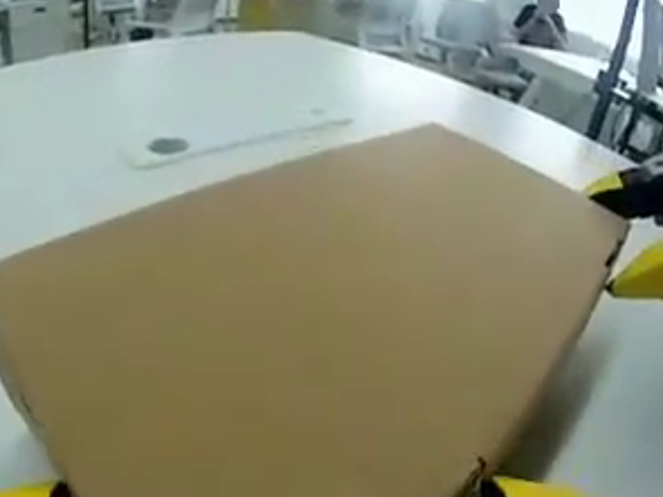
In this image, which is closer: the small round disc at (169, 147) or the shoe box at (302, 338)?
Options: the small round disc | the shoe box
the shoe box
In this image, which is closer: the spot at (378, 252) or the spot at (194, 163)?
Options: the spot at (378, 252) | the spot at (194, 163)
the spot at (378, 252)
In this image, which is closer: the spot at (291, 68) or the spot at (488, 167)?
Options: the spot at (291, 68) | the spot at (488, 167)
the spot at (488, 167)
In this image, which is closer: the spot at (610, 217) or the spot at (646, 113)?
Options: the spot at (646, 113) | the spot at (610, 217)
the spot at (610, 217)
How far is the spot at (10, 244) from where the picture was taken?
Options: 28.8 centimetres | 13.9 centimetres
28.8 centimetres
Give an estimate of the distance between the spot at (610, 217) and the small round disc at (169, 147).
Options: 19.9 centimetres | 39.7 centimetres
39.7 centimetres
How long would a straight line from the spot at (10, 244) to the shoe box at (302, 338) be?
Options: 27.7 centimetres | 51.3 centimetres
27.7 centimetres
